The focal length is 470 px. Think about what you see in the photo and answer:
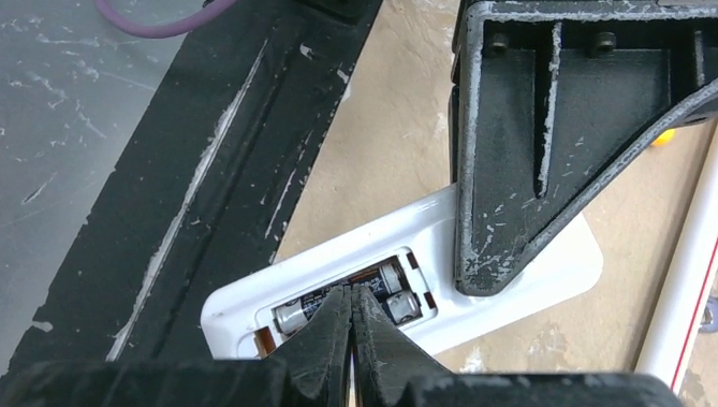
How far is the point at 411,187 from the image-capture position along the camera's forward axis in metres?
0.307

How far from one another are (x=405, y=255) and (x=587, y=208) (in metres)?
0.228

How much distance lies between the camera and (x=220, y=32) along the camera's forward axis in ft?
1.012

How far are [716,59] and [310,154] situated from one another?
0.220 meters

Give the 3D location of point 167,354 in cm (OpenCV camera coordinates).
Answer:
(-11.0, 8.7, 26.5)

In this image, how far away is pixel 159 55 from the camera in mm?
299

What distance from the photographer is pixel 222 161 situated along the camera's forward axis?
0.961 feet

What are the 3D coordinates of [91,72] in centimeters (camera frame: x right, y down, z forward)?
(-16.7, -8.2, 29.0)

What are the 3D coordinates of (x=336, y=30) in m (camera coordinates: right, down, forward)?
(-0.016, -0.119, 0.325)

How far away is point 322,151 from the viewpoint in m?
0.303

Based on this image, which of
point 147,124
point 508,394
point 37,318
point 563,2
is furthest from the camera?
point 147,124

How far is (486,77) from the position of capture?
13.7 cm

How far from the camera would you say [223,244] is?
0.928 feet

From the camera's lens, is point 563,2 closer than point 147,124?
Yes

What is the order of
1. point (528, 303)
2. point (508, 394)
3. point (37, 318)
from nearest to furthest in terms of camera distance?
1. point (508, 394)
2. point (528, 303)
3. point (37, 318)

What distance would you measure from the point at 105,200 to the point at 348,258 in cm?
19.2

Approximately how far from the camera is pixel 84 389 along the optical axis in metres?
0.032

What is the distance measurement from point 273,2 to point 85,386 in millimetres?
326

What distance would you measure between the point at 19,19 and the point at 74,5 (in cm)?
3.3

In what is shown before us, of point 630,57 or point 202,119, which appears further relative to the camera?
point 202,119

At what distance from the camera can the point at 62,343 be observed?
0.255 meters

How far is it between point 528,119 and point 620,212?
0.780ft
